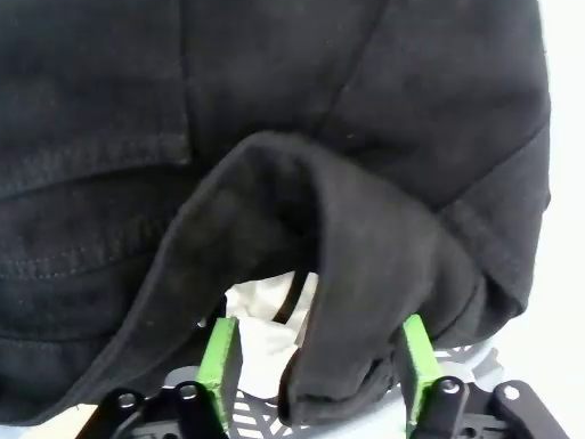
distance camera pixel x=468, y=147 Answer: 118 millimetres
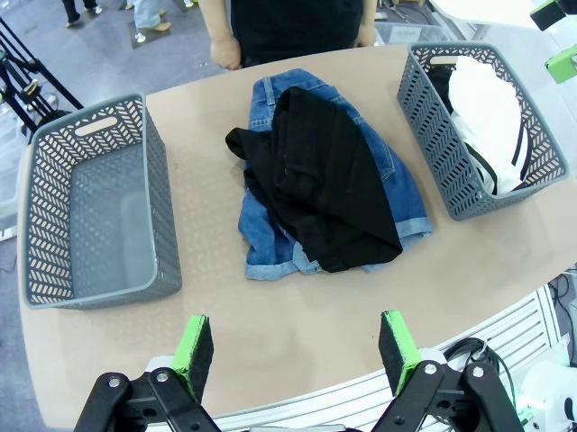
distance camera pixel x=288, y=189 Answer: 413 millimetres
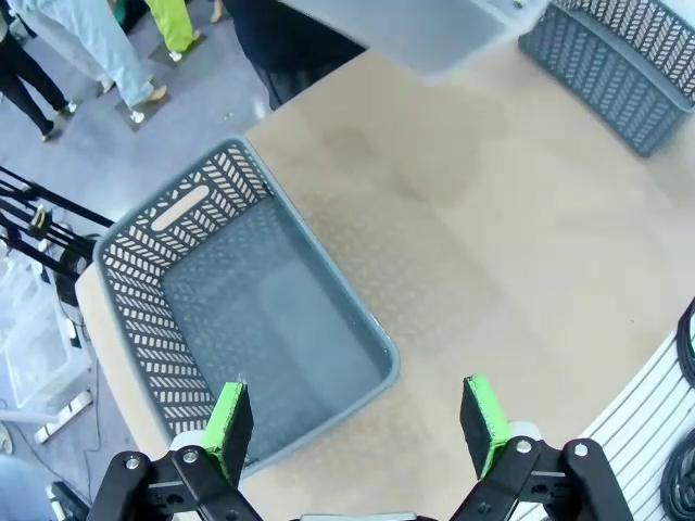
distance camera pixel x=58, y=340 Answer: 1469 millimetres
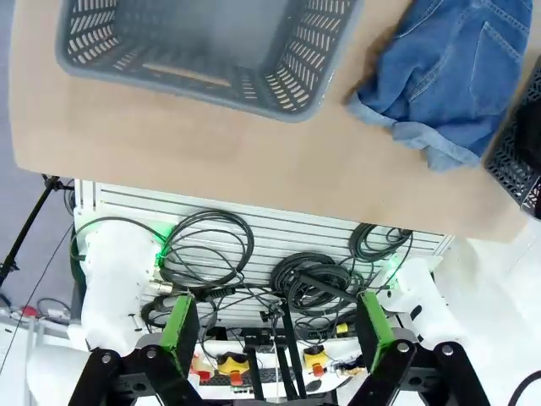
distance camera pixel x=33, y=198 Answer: 1274 millimetres
